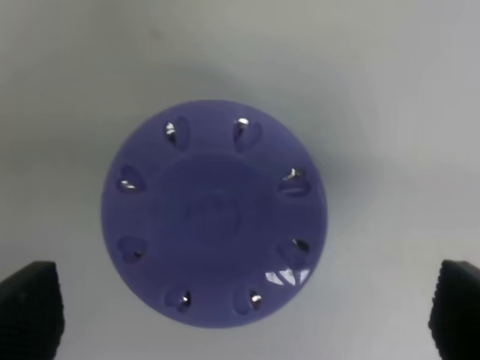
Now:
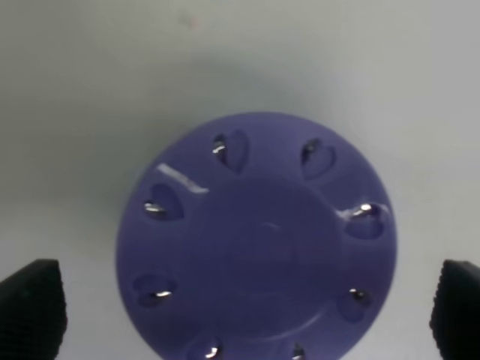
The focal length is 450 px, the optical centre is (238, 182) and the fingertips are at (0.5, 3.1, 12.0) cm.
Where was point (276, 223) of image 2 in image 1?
[218, 189]
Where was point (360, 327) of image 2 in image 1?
[304, 271]
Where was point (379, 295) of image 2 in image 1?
[315, 242]
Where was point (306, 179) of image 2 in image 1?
[239, 152]
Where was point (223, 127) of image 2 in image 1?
[169, 115]
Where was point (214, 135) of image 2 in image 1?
[163, 122]
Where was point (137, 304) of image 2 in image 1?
[122, 261]
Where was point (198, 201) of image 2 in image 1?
[156, 176]
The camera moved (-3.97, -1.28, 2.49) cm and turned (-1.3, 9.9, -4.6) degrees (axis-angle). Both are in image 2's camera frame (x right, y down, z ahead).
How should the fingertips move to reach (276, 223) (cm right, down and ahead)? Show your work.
In image 1: (218, 189)
Lens distortion: small
Corrected for the turn = (218, 189) rotated by (1.3, -9.9, 4.6) degrees = (139, 174)
Parallax in x = 139 − 276 = -137 px
Pixels from centre = 139 − 238 = -99 px
Depth = (focal length × move right − pixels from centre × move ahead) / parallax = (450 × (-3.97) − (-99) × 2.49) / (-137) = (-1786.5 − (-246.51)) / (-137) = -1539.99 / (-137) = 11.2 cm
Right of the camera = (x − centre x) × depth / focal length = (276 − 238) × 11.2 / 450 = 0.9 cm
Down from the camera = (y − centre y) × depth / focal length = (223 − 182) × 11.2 / 450 = 1.0 cm
From the fingertips = (right, down, depth) − fingertips = (0.9, 1.0, 11.2) − (0.5, 3.1, 12.0) = (0.4, -2.1, -0.8) cm
Between the fingers? no
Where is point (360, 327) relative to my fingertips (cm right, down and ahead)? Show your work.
In image 1: (304, 271)
Lens distortion: small
Corrected for the turn = (304, 271) rotated by (1.3, -9.9, 4.6) degrees = (219, 262)
Parallax in x = 219 − 360 = -141 px
Pixels from centre = 219 − 238 = -19 px
Depth = (focal length × move right − pixels from centre × move ahead) / parallax = (450 × (-3.97) − (-19) × 2.49) / (-141) = (-1786.5 − (-47.31)) / (-141) = -1739.19 / (-141) = 12.3 cm
Right of the camera = (x − centre x) × depth / focal length = (360 − 238) × 12.3 / 450 = 3.3 cm
Down from the camera = (y − centre y) × depth / focal length = (327 − 182) × 12.3 / 450 = 4.0 cm
From the fingertips = (right, down, depth) − fingertips = (3.3, 4.0, 12.3) − (0.5, 3.1, 12.0) = (2.8, 0.9, 0.3) cm
Between the fingers? maybe
